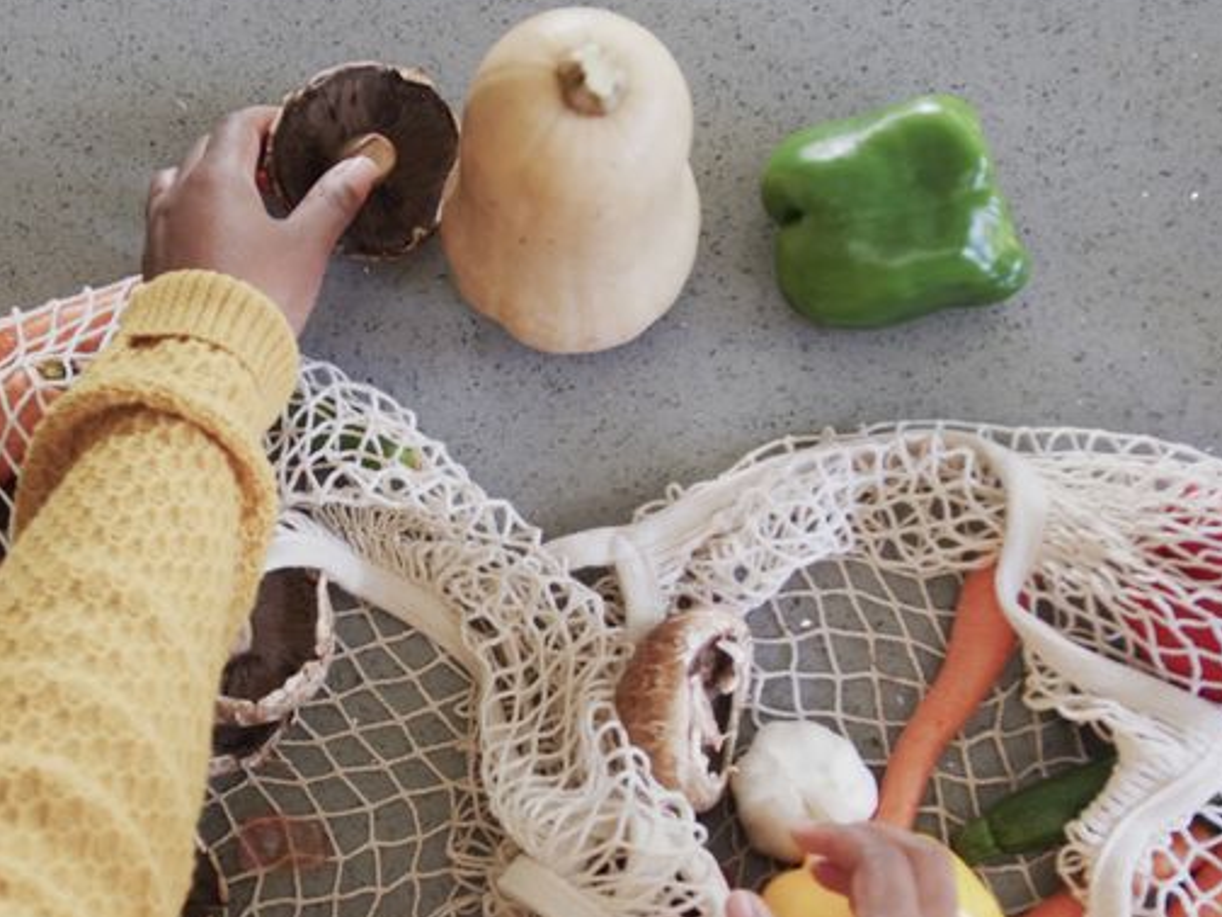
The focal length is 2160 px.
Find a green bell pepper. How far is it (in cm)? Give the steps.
Position in the image: (891, 217)
Opposite edges: (767, 214), (1009, 219)
Size in the image = sqrt((1009 - 767)^2 + (219 - 214)^2) = 242 px
True size: about 9.2 cm
Distance = focal length * true size / size in the image = 2160 * 9.2 / 242 = 82.1 cm
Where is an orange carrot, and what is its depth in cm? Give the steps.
Position in the image: (946, 699)
Opposite edges: (888, 826), (992, 566)
Size in the image = sqrt((992 - 888)^2 + (826 - 566)^2) = 280 px
True size: about 10.5 cm
Distance = focal length * true size / size in the image = 2160 * 10.5 / 280 = 81.0 cm
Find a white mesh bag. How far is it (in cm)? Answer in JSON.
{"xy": [282, 826], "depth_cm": 82.7}
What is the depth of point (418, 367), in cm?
85.3
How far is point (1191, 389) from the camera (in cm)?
84.1
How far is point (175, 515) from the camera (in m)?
0.624
